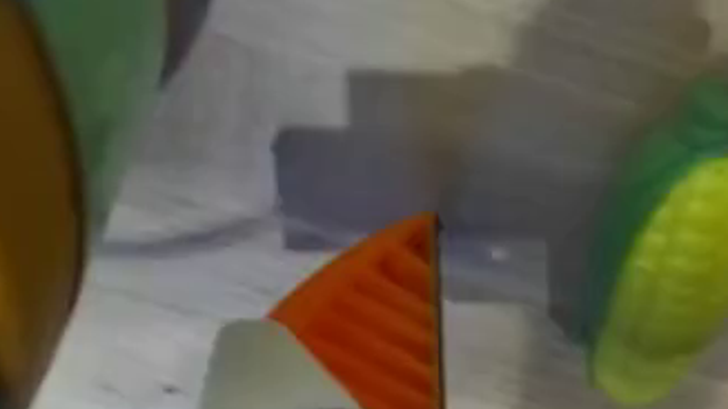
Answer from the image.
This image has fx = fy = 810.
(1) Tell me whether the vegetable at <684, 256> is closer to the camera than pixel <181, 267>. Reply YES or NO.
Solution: YES
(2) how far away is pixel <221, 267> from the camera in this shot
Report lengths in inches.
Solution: 8.5
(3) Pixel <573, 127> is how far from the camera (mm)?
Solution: 182
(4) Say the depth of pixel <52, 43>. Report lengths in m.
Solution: 0.097
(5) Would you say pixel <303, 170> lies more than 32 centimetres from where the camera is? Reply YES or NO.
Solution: NO
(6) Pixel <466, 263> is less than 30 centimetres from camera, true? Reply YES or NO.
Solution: YES
